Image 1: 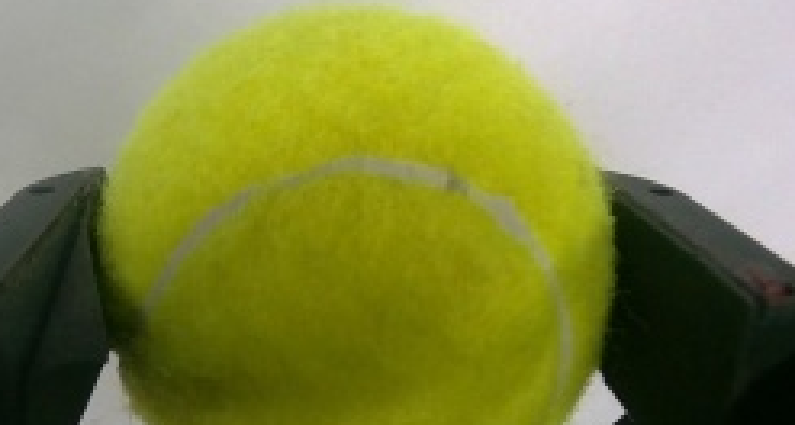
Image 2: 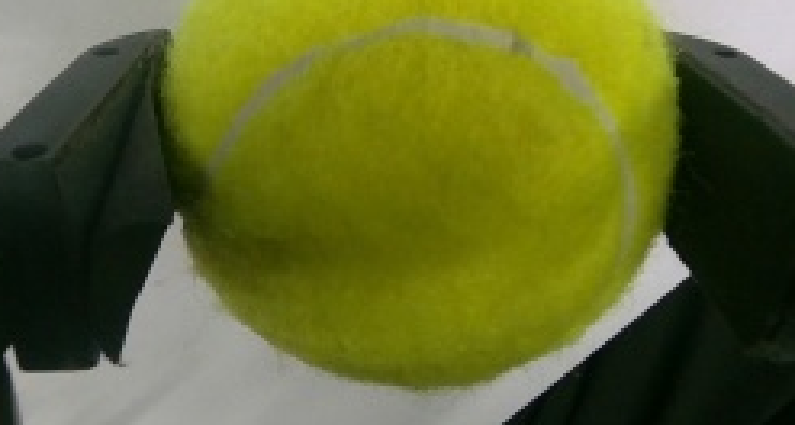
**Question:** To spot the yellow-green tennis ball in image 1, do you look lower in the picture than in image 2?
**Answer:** yes

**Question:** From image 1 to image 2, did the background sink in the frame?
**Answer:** no

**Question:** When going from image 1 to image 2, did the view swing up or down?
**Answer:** down

